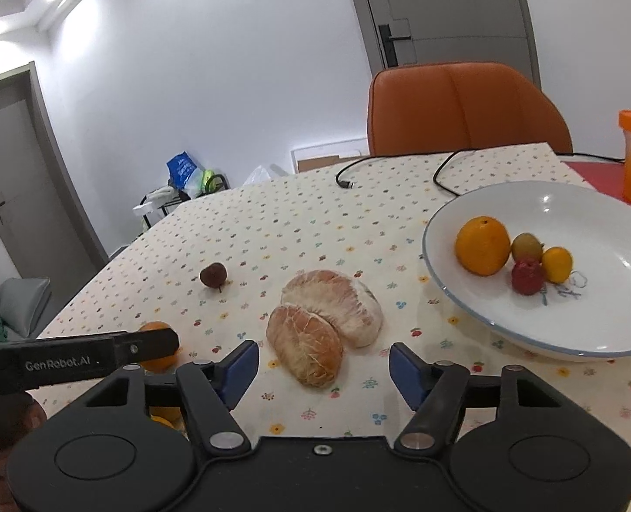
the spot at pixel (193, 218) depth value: 0.508 m
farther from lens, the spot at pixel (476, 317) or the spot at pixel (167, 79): The spot at pixel (167, 79)
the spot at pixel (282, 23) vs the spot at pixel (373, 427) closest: The spot at pixel (373, 427)
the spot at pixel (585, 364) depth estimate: 0.127 m
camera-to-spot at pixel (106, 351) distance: 0.146 m
